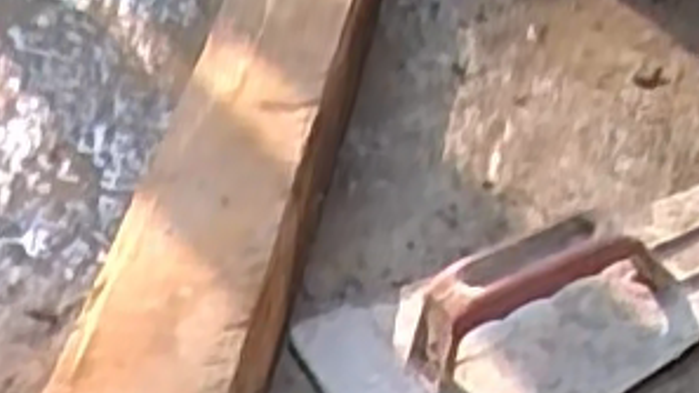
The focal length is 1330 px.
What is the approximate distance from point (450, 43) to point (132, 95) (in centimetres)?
17.0

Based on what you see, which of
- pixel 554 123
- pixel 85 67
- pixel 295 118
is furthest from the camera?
pixel 85 67

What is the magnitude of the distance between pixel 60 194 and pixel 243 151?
4.70 inches

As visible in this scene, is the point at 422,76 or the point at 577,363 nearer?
the point at 577,363

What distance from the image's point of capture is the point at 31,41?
0.76 meters

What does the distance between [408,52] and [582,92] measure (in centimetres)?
9.4

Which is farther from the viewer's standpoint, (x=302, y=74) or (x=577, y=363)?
(x=302, y=74)

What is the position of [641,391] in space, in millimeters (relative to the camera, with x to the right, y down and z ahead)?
(118, 79, 531)

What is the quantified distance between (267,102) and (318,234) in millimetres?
66

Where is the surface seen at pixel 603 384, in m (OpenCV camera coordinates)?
(0.103, 0.076, 0.534)

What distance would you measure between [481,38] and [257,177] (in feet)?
0.65

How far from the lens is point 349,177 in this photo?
0.65 meters

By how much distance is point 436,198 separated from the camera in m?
0.62

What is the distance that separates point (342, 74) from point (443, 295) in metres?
0.16

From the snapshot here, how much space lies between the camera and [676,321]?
1.812 feet

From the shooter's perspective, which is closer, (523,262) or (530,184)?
(523,262)

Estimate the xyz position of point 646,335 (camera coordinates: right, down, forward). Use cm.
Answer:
(12.3, 5.8, 54.8)

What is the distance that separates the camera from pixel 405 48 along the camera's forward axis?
0.70m

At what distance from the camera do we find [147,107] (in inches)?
27.38

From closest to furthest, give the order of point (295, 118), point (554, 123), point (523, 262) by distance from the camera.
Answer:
point (523, 262)
point (295, 118)
point (554, 123)

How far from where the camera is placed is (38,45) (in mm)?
752

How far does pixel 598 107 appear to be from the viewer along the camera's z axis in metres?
0.66

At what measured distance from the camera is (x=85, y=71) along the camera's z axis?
2.377 ft
